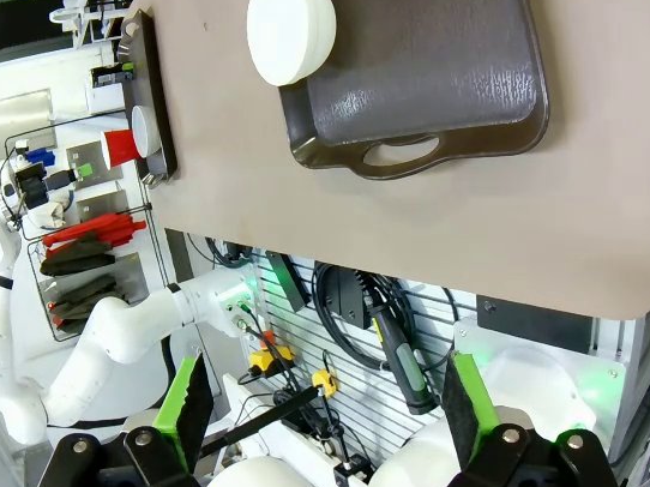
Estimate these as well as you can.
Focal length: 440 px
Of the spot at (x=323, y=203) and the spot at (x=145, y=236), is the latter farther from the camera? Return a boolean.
True
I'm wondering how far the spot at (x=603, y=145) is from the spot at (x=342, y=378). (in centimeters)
About 73.2 centimetres apart.
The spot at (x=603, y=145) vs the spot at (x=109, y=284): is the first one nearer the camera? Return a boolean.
True
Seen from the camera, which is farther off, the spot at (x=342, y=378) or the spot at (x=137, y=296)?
I think the spot at (x=137, y=296).
